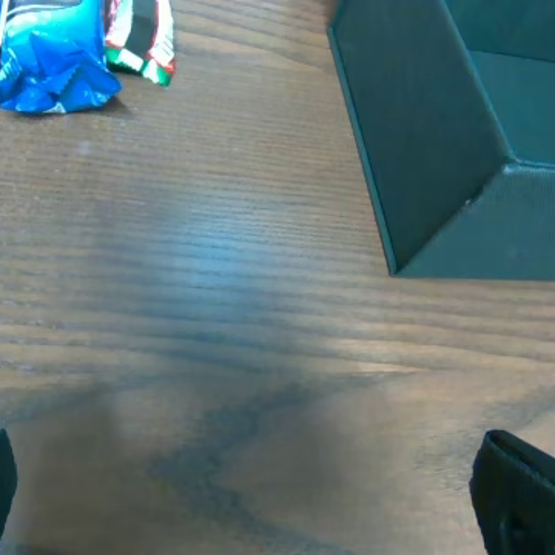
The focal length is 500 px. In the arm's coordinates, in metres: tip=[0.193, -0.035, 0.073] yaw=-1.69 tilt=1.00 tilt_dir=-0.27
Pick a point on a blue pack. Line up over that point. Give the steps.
Blue pack: pixel (56, 79)
Spot straight below the gripper: (179, 503)
Gap right in the image ≈ -0.068 m
Gap up in the image ≈ 0.161 m
Image right, in the arm's axes = (cos(yaw), sin(yaw)) = (cos(-1.69), sin(-1.69)) = (-0.119, -0.993)
Image up, in the arm's axes = (-sin(yaw), cos(yaw)) = (0.993, -0.119)
Move = gap right × image right + gap up × image up = -0.068 × (-0.119, -0.993) + 0.161 × (0.993, -0.119) = (0.168, 0.048) m
Goal = tip + move = (0.193, -0.035) + (0.168, 0.048) = (0.361, 0.013) m
Distance to move = √(0.168² + 0.048²) = 0.175 m
Lined up before moving (within 0.02 m)? 0.175 ≥ 0.02, so no
